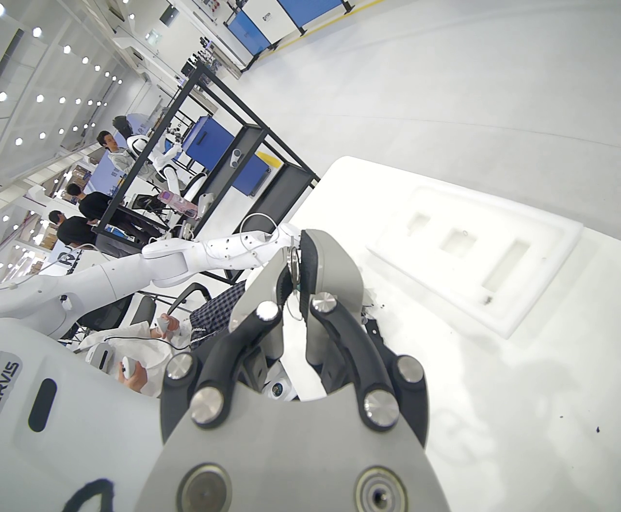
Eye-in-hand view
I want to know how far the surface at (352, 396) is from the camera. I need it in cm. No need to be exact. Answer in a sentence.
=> From the viewpoint of this photo, the surface at (352, 396) is 6 centimeters away.
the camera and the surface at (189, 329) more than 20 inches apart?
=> yes
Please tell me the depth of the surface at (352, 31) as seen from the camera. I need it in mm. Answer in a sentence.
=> The surface at (352, 31) is at a depth of 2777 millimeters.
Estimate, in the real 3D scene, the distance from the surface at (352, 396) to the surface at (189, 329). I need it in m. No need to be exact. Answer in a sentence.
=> distance from the surface at (352, 396) to the surface at (189, 329) is roughly 1.08 meters
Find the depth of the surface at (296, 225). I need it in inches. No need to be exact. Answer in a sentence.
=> In camera coordinates, the surface at (296, 225) has a depth of 32 inches.
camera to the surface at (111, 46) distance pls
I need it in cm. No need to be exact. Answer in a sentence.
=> The depth of the surface at (111, 46) is 485 centimeters.
